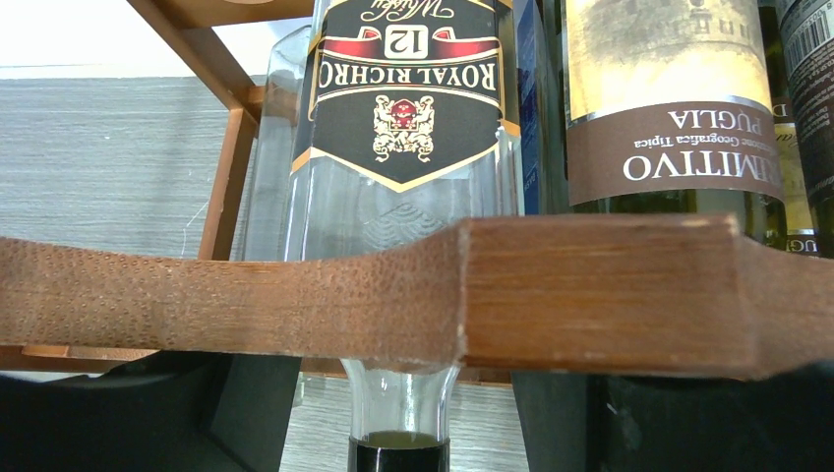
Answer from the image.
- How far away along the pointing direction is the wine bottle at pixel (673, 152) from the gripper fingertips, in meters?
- 0.020 m more.
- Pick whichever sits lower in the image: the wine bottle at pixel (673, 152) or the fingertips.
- The fingertips are lower in the image.
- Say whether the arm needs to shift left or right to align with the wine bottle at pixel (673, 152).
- My answer: right.
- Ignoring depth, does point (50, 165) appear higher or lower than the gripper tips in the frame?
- In the frame, point (50, 165) appears higher than the gripper tips.
